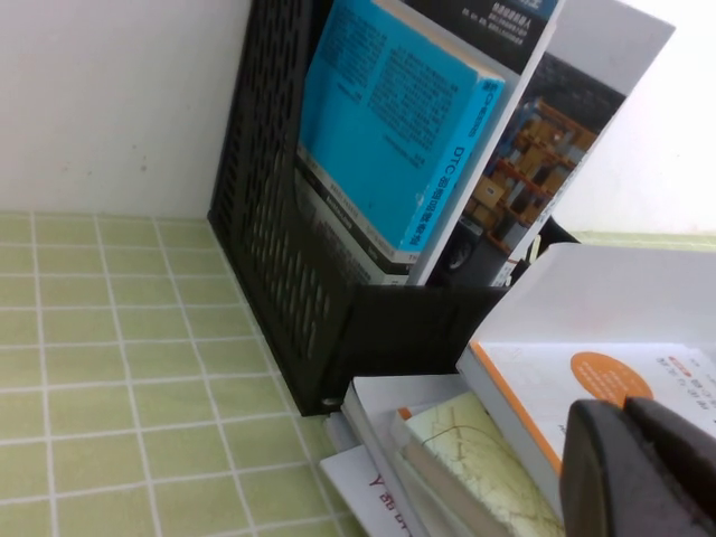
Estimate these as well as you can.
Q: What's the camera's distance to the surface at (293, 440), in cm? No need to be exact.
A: From the lens, the surface at (293, 440) is about 44 cm away.
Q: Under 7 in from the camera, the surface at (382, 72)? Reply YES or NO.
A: NO.
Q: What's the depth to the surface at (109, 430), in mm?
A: In this image, the depth of the surface at (109, 430) is roughly 400 mm.
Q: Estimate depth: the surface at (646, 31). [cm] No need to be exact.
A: The surface at (646, 31) appears at a camera distance of 42 cm.
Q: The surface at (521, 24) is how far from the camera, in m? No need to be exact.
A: In this image, the depth of the surface at (521, 24) is roughly 0.37 m.
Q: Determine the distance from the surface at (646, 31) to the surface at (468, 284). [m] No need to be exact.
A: Going straight from the surface at (646, 31) to the surface at (468, 284) covers 0.20 m.
